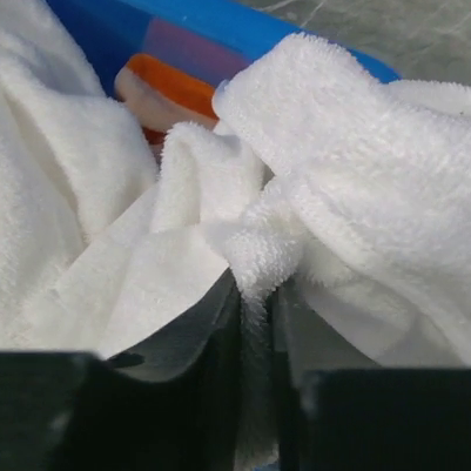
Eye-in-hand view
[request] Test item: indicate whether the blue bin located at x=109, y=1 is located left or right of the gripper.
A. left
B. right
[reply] A.
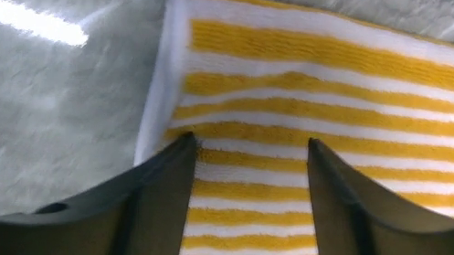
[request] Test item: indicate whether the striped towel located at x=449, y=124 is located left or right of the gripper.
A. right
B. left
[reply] A.
